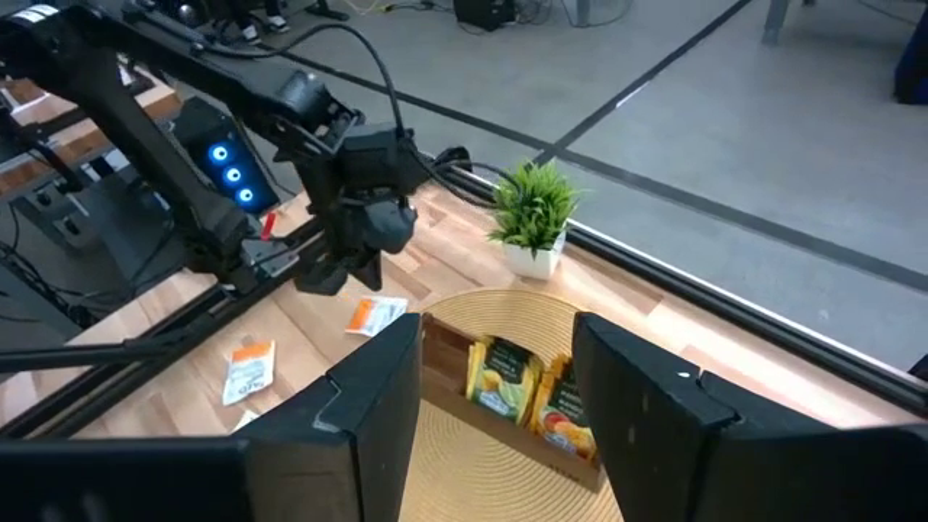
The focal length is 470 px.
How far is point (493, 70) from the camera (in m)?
3.02
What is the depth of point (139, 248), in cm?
187.9
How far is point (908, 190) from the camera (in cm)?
172.8
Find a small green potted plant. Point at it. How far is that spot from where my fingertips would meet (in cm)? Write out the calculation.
Where the fingertips would meet: pixel (507, 336), depth ≈ 10.9 cm
Small green potted plant: pixel (532, 196), depth ≈ 56.2 cm
Ahead = object depth - fingertip depth = 56.2 - 10.9 = 45.3 cm
Right of the fingertips ≈ 7.4 cm
Down from the fingertips ≈ -8.9 cm
Distance = √(ahead² + right² + down²) = √(45.3² + 7.4² + (-8.9)²) = 46.8 cm
